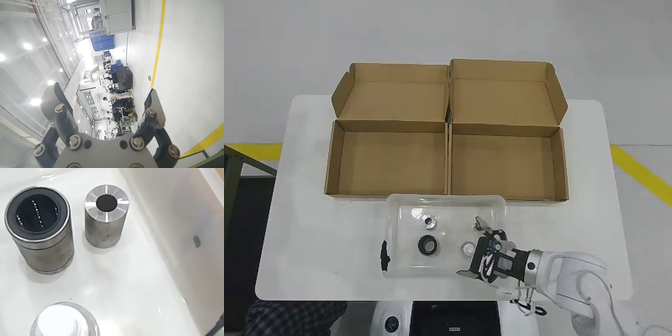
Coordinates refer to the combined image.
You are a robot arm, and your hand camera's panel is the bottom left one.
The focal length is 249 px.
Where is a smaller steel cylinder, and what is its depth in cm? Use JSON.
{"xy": [107, 215], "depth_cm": 20.8}
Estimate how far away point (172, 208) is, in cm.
21.1
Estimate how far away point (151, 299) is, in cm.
23.7
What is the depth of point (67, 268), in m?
0.250
